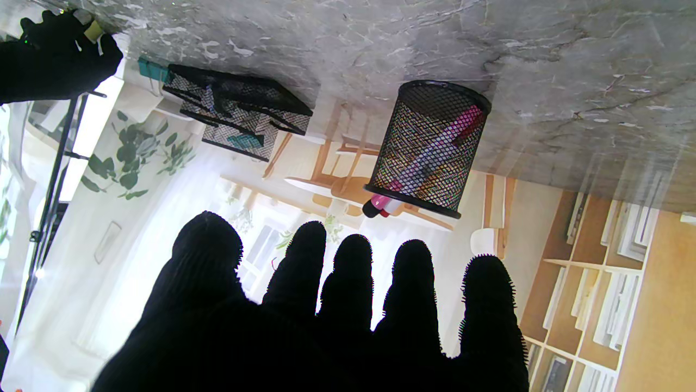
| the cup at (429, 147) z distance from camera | 0.250 m. |
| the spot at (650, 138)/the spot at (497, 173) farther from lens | The spot at (497, 173). |
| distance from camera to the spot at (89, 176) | 1.030 m. |
